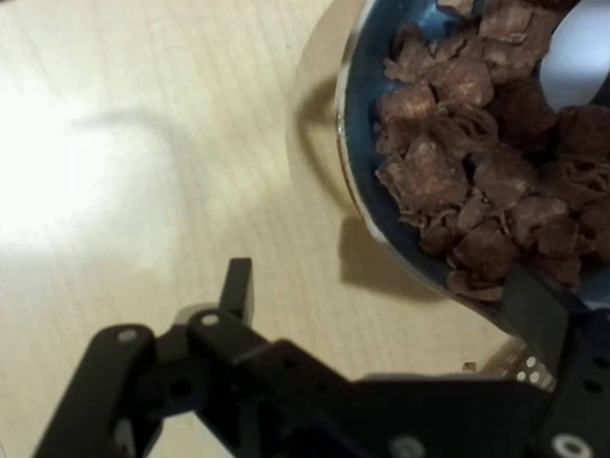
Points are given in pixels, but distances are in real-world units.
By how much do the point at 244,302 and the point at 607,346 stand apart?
0.280 feet

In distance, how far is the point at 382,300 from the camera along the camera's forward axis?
0.249 meters

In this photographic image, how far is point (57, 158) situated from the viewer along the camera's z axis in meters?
0.229

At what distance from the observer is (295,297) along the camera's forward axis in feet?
0.809

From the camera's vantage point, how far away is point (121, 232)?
0.237m

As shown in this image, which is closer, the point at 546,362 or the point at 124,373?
the point at 124,373

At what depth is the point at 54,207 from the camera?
0.233 m

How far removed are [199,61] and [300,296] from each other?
0.420ft

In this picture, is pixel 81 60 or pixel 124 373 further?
pixel 81 60

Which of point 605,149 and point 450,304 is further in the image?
point 450,304

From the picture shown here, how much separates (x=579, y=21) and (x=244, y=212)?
0.572 ft

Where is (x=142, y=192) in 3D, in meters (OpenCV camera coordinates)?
(-0.082, -0.018, 0.234)

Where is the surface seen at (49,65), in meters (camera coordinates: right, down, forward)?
(-0.123, -0.079, 0.221)

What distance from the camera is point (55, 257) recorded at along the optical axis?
238 mm

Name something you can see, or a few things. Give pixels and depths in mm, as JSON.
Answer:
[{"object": "blue bowl", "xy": [351, 147], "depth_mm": 203}, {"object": "white spoon", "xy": [583, 58], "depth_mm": 214}]

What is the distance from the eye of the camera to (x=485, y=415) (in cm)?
8.8

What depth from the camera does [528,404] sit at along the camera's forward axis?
0.295 feet

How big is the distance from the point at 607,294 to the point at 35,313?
28.2 cm
